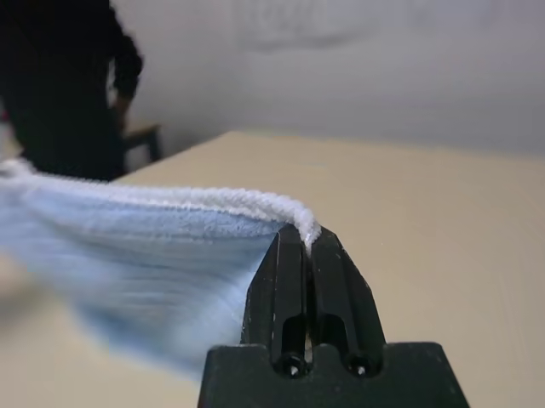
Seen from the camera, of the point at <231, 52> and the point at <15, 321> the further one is the point at <231, 52>.
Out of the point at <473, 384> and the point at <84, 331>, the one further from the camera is the point at <84, 331>.
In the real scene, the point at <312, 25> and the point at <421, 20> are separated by 39 cm, point to point.
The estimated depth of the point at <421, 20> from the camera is 109 cm.
